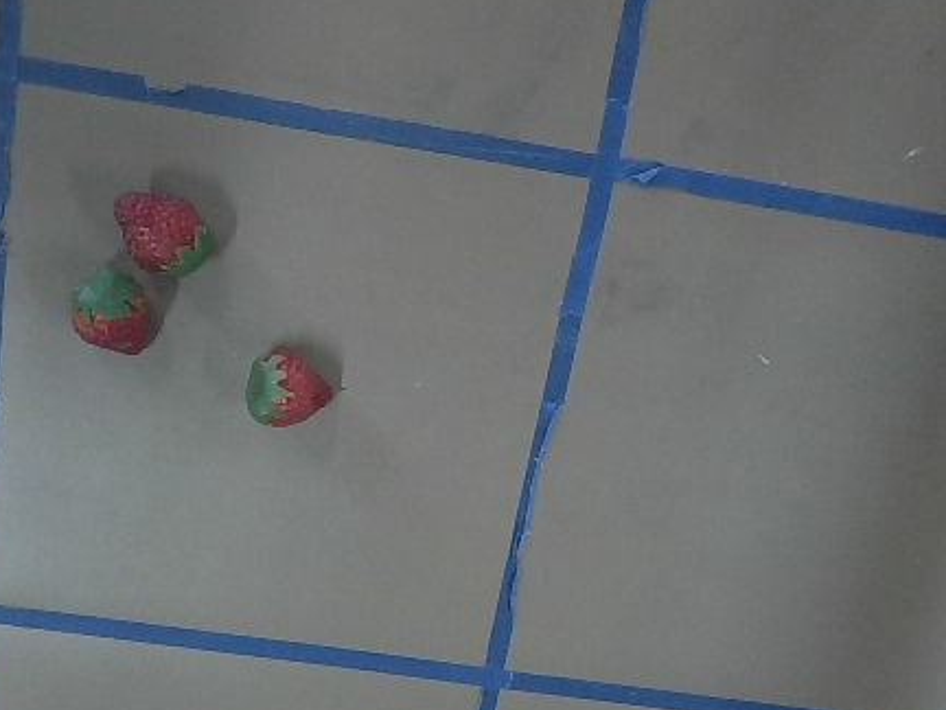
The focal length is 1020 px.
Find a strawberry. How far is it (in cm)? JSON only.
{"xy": [167, 237], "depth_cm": 39.1}
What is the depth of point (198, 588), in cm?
46.4
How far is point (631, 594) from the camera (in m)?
0.474
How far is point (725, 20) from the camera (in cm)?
40.3
